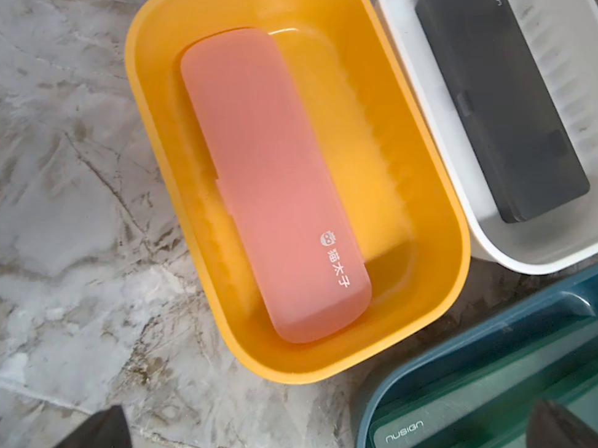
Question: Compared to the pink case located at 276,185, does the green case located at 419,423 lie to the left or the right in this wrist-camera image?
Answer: Right

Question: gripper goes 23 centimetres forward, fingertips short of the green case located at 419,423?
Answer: No

